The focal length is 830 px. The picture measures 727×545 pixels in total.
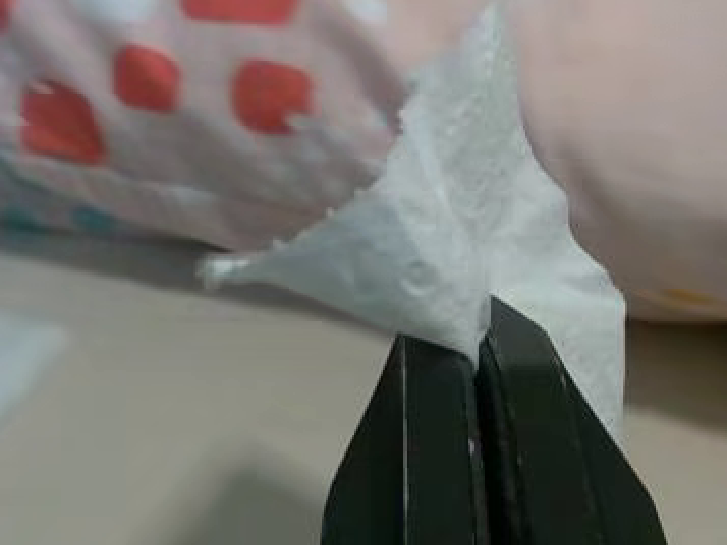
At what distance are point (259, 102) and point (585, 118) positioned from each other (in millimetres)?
99

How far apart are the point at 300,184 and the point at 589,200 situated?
90 mm

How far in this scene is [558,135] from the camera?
247 mm

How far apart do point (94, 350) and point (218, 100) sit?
0.092 meters

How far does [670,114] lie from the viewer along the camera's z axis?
0.246 m

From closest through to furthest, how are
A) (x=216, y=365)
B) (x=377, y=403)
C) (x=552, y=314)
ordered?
(x=377, y=403)
(x=552, y=314)
(x=216, y=365)

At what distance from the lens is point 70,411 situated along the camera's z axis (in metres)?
0.258

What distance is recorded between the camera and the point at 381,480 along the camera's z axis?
7.7 centimetres

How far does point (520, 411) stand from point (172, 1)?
8.58 inches

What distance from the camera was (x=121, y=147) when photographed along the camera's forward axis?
268mm

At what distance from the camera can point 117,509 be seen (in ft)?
0.766

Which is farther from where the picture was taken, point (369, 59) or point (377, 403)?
point (369, 59)

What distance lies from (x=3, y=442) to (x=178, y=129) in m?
0.105

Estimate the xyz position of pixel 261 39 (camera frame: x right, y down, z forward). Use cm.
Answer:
(-3.1, -7.2, 25.4)

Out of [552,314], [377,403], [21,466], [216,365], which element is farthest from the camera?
[216,365]

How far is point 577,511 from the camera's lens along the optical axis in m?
0.072

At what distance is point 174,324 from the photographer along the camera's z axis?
292 mm

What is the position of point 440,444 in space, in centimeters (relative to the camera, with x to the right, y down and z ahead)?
(0.7, 1.6, 7.8)

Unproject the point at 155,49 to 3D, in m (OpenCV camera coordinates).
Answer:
(-0.064, -0.070, 0.258)

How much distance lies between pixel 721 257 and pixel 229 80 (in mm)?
160

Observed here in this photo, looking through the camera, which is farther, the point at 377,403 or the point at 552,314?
the point at 552,314

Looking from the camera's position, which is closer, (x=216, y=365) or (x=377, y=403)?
(x=377, y=403)

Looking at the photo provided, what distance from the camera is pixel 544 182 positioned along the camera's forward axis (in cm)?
13.4
